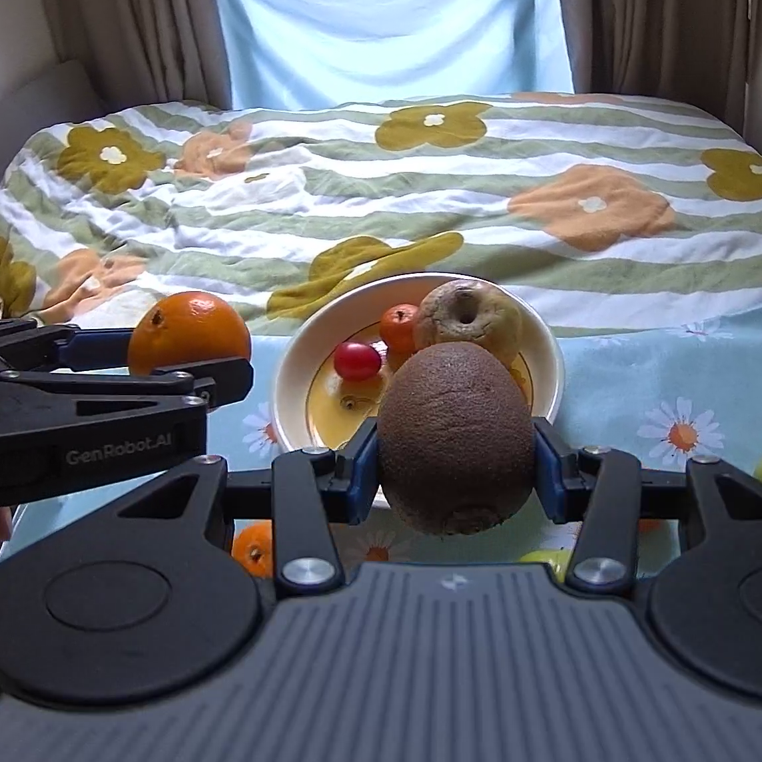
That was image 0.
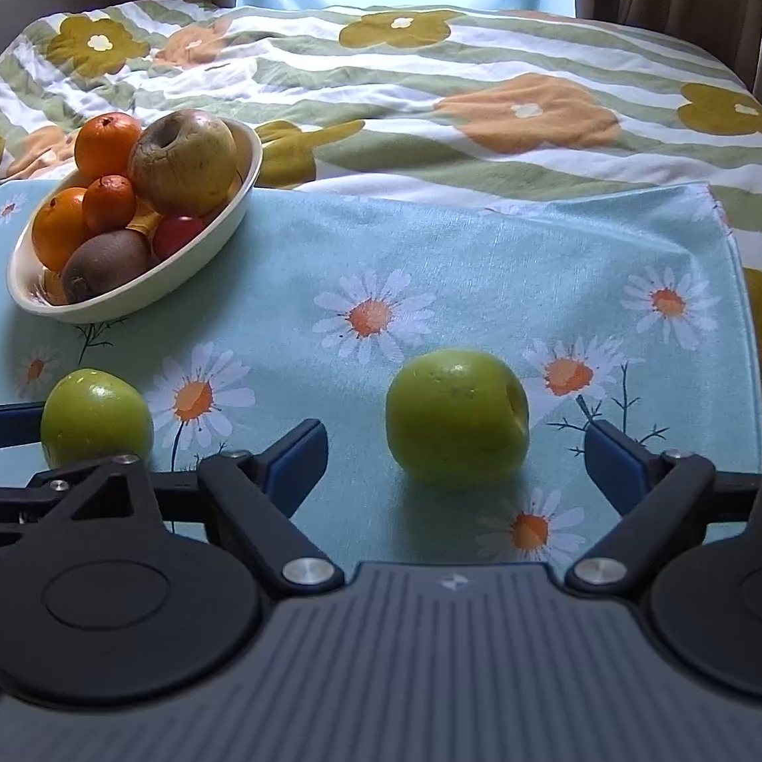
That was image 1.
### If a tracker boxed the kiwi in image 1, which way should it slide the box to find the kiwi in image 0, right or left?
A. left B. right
B

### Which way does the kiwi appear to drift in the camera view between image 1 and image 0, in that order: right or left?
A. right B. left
A

